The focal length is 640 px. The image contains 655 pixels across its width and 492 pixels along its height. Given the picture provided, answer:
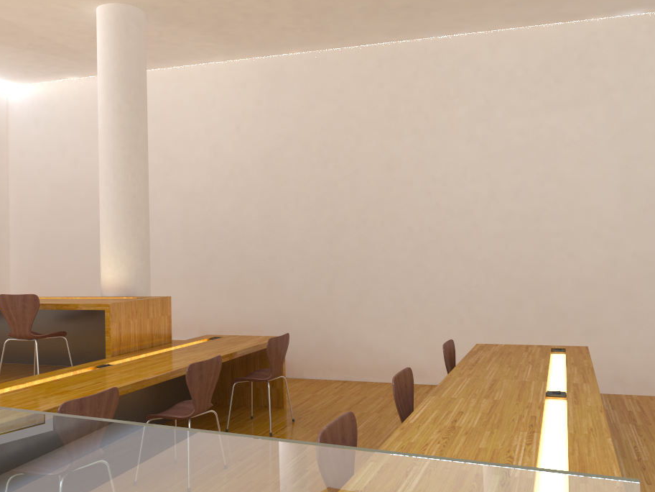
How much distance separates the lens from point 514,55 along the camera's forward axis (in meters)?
6.02

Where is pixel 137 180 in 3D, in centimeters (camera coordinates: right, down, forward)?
(-167, -57, 556)

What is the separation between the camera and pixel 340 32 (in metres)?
6.19

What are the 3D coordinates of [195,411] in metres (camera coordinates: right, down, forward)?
(-0.76, 0.95, 3.66)

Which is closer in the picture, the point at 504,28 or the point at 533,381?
the point at 533,381

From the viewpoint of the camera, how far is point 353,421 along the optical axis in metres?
2.39

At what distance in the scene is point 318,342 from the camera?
6.69m

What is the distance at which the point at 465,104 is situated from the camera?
243 inches

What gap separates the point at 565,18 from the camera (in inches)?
228

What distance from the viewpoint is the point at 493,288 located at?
19.9 ft

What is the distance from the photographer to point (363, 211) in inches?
257

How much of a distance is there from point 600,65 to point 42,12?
5084 mm

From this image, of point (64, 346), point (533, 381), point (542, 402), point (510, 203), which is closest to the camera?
point (542, 402)

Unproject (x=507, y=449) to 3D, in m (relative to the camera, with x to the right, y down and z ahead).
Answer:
(0.61, 0.69, 2.18)

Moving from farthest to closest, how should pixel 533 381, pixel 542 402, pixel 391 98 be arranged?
pixel 391 98, pixel 533 381, pixel 542 402

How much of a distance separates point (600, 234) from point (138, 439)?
16.1 ft

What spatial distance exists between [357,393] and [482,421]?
11.4ft

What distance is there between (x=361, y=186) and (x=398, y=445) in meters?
4.48

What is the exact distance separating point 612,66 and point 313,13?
273 cm

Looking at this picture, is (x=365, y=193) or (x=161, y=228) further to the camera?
(x=161, y=228)

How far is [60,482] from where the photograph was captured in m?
2.10

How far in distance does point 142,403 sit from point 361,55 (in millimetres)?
4009
